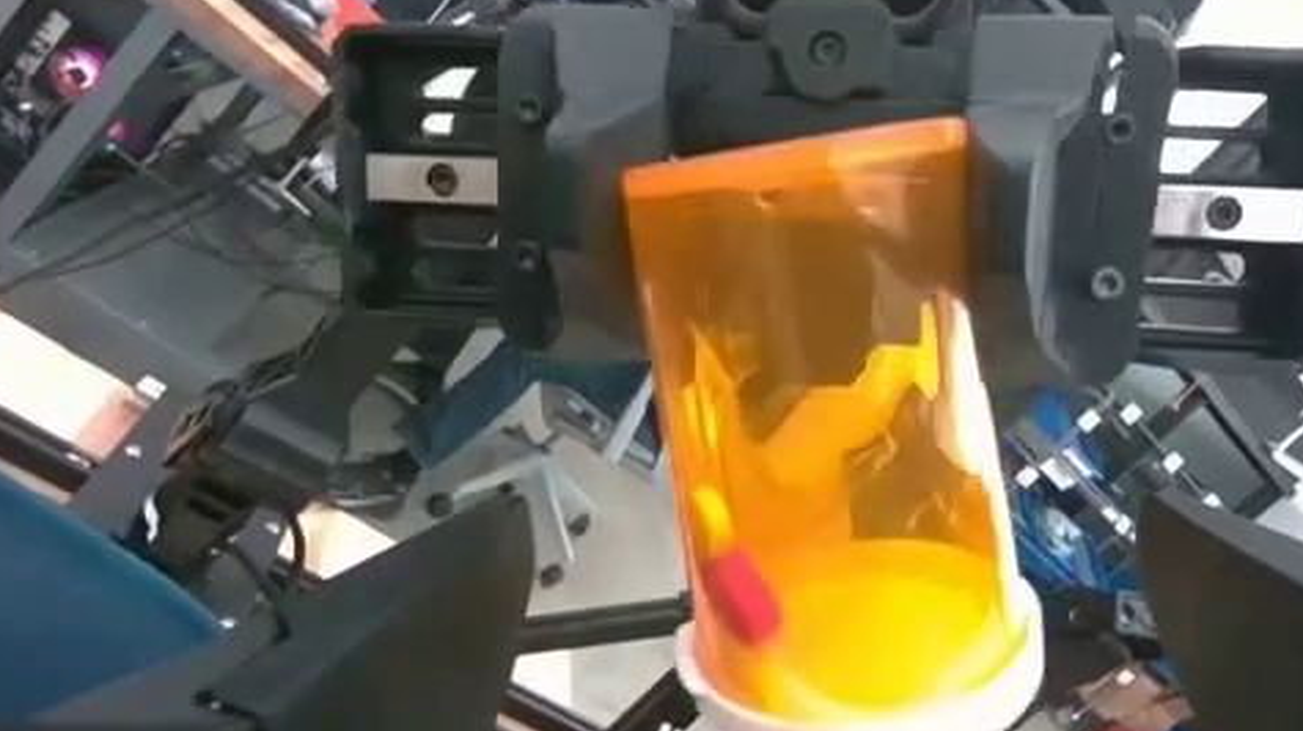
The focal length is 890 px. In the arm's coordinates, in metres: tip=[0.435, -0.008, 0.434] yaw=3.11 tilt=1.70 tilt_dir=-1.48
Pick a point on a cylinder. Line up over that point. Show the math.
Cylinder: at (861, 630)
Where the gripper would land: (849, 534)
Error right in the picture ~ 0.005 m
Error up in the picture ~ -0.011 m
Picture right, in the arm's axes = (cos(yaw), sin(yaw)) = (cos(3.11), sin(3.11)) = (-1.000, 0.032)
Picture up, in the arm's axes = (-sin(yaw), cos(yaw)) = (-0.032, -1.000)
Move = error right * picture right + error up * picture up = 0.005 * (-1.000, 0.032) + (-0.011) * (-0.032, -1.000) = (-0.005, 0.011) m
Goal = tip + move = (0.435, -0.008) + (-0.005, 0.011) = (0.430, 0.003) m
Length of the move = sqrt((-0.005)**2 + 0.011**2) = 0.012 m
Already lined up (within 0.02 m)? 0.012 < 0.02, so yes
